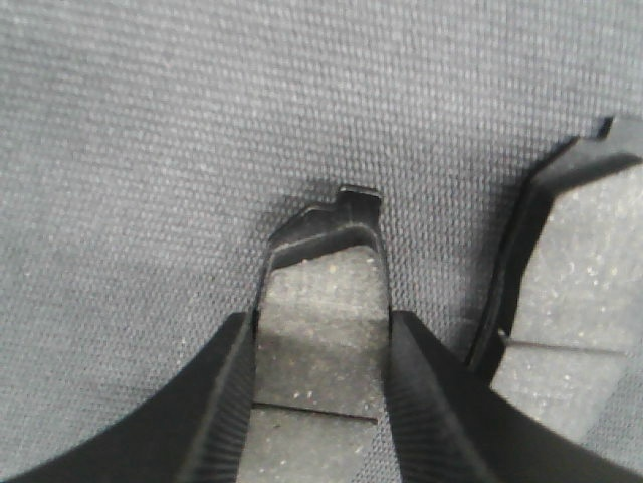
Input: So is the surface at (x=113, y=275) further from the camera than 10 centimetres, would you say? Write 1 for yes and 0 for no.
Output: 1
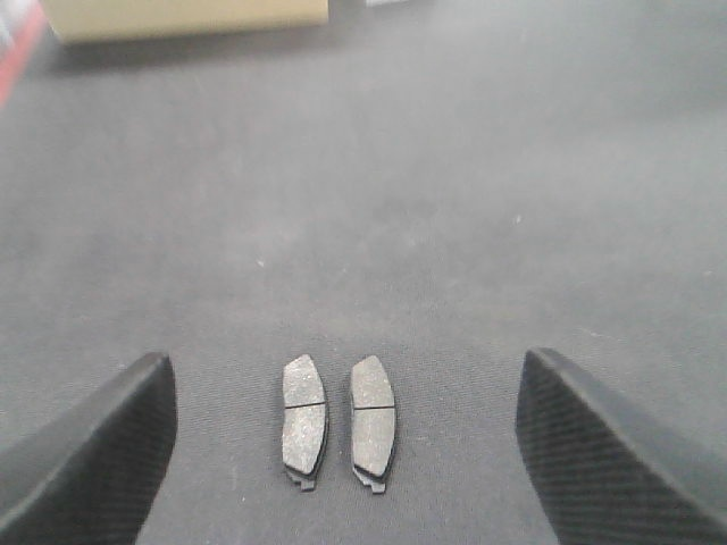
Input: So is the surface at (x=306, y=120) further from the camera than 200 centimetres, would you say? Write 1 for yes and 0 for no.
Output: 0
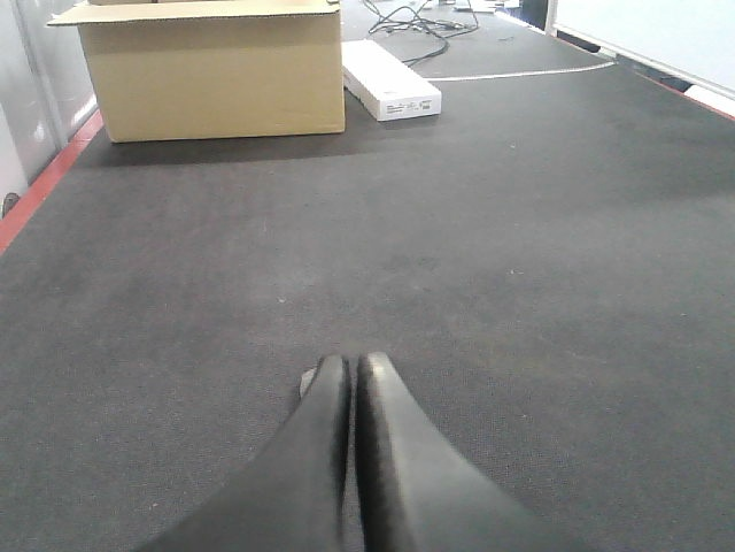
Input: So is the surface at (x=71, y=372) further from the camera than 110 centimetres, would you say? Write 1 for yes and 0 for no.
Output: 0
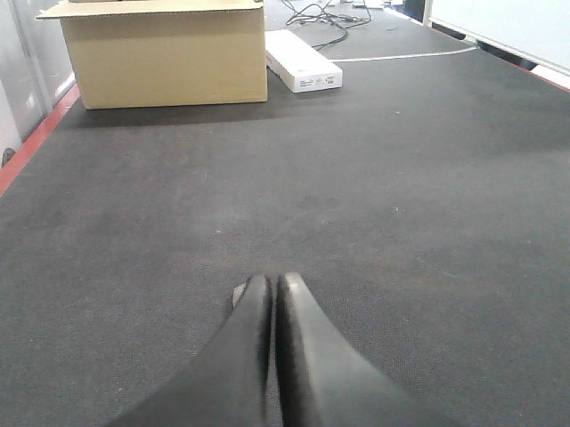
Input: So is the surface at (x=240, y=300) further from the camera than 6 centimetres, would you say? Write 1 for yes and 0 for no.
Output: 1
